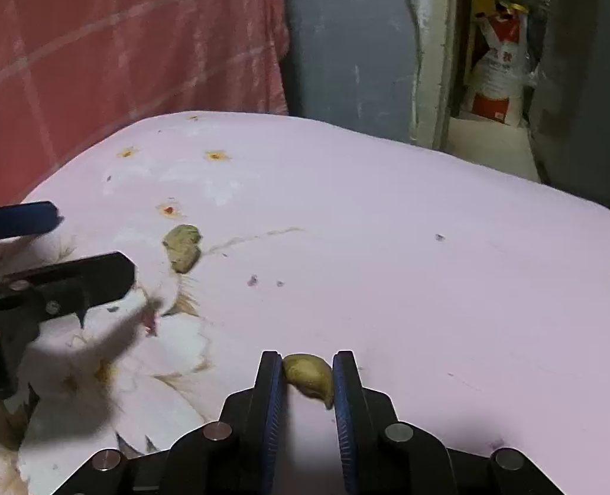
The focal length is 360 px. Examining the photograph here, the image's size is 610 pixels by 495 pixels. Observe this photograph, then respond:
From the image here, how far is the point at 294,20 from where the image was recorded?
541mm

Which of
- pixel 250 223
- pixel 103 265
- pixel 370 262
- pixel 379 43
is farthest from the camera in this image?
pixel 379 43

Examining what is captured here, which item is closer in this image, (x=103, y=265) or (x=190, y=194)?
(x=103, y=265)

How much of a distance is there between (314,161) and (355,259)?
3.14 inches

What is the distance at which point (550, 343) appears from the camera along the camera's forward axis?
0.115m

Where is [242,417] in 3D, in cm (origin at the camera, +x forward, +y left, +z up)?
(8.1, 1.5, -4.1)

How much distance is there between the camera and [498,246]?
15.5 centimetres

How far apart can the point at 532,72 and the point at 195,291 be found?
152.7 centimetres

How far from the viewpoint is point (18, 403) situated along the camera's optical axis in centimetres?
10.4

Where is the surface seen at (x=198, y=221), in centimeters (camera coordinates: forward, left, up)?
(18.4, 5.5, 1.4)

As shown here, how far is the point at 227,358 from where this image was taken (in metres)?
0.128

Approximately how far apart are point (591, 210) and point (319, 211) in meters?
0.168

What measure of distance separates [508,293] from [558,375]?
42mm

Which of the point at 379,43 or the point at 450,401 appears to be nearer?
the point at 450,401

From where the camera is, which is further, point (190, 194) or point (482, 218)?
point (190, 194)

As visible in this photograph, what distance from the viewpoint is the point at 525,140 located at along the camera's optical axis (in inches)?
46.44

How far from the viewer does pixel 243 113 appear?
0.266 metres

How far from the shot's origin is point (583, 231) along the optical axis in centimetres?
15.7

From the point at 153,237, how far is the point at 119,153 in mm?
96

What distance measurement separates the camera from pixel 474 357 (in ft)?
0.383

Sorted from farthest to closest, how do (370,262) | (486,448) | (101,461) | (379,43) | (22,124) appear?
(379,43), (22,124), (370,262), (486,448), (101,461)

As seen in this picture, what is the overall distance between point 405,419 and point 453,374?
24 millimetres

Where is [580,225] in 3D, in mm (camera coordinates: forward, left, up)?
(160, -153, 15)
